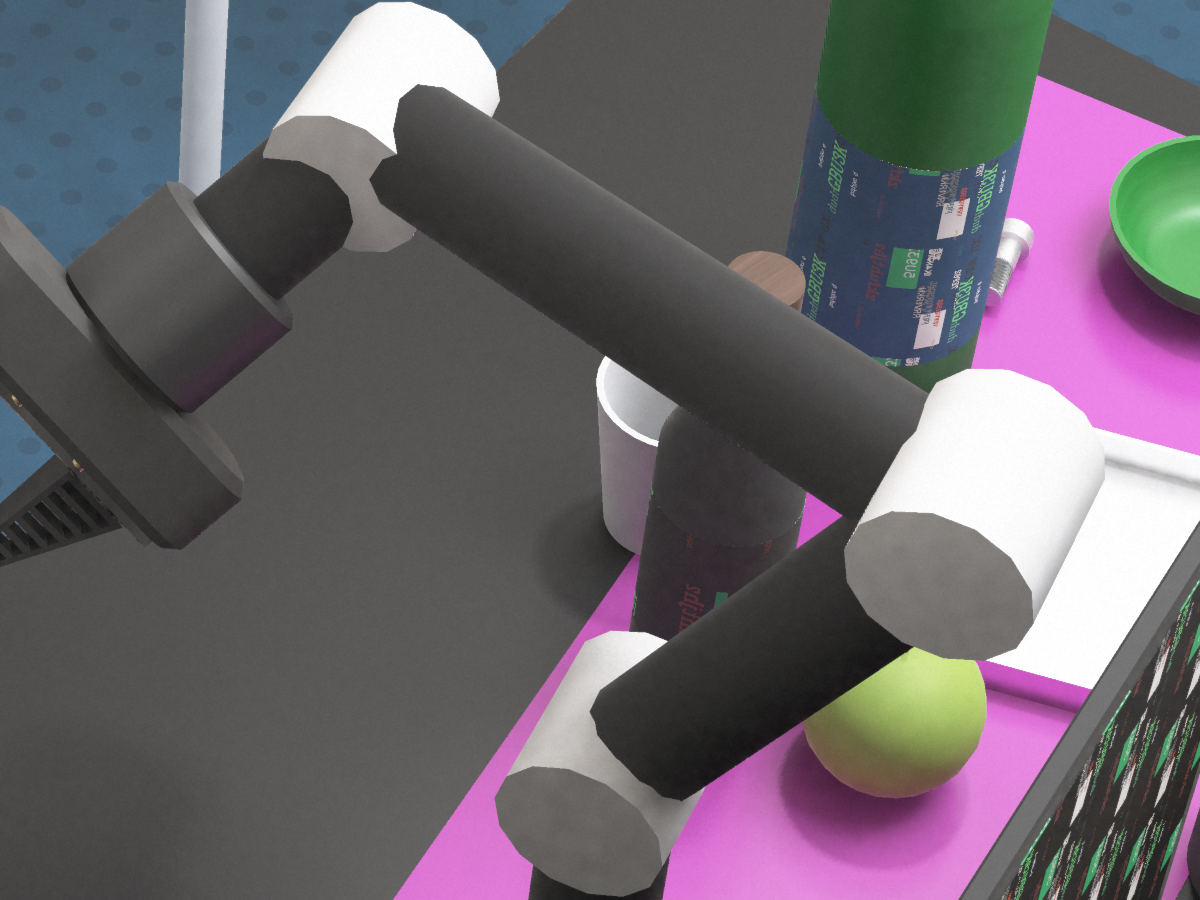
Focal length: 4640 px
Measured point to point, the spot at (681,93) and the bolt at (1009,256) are 18 centimetres apart.
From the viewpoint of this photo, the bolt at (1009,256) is 205 centimetres away.
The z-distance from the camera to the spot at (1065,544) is 145 centimetres.
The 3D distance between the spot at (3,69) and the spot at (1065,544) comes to 208 centimetres.
